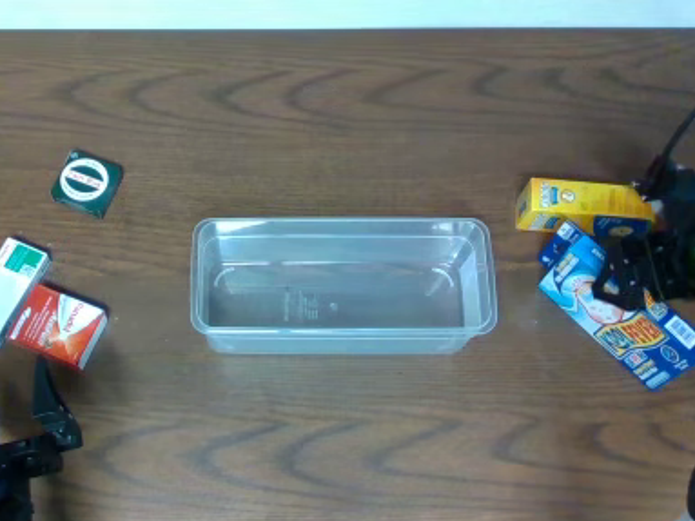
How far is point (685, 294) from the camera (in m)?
0.748
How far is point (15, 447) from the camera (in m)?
0.686
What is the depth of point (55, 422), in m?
0.708
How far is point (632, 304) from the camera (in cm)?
76.7
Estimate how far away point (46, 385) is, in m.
0.719
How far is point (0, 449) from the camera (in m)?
0.693
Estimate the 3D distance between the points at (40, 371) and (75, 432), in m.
0.063
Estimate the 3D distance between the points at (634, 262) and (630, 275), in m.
0.013
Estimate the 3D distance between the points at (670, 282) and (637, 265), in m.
0.033
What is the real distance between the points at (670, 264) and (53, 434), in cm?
57.3
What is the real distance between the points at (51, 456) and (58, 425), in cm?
2.7
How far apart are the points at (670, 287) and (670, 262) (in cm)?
2.4
